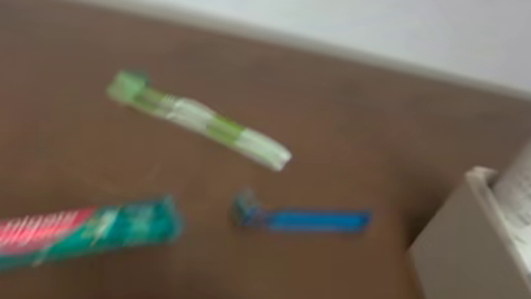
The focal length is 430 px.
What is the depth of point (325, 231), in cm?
34.3
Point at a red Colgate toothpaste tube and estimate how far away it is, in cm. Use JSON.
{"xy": [0, 246], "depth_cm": 24.8}
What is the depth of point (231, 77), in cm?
48.0
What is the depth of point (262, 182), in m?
0.367
